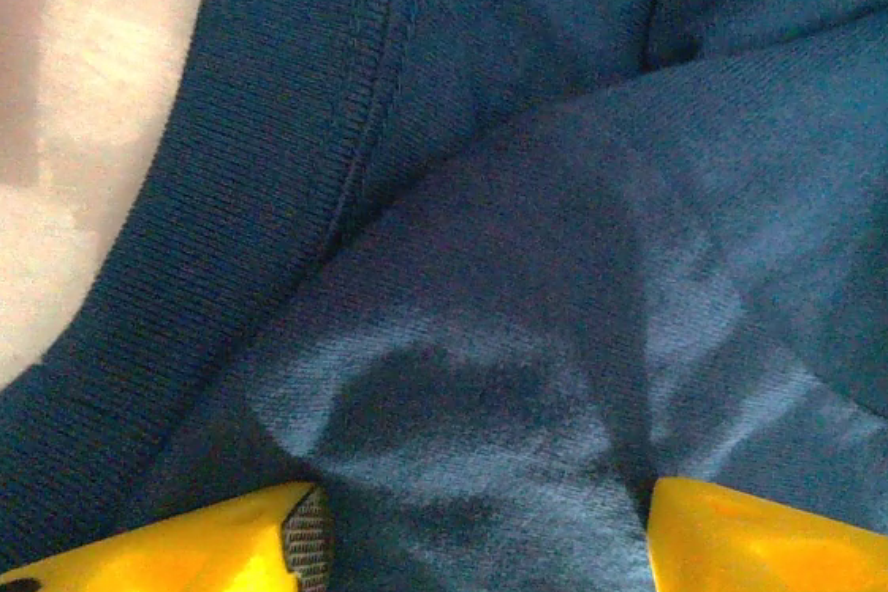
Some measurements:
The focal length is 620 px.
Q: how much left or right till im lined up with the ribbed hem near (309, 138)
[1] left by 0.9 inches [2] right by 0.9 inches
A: [1] left by 0.9 inches
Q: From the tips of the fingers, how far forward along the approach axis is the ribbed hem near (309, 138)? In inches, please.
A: 0.5 inches
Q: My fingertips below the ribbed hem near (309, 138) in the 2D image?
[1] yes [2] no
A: [1] yes
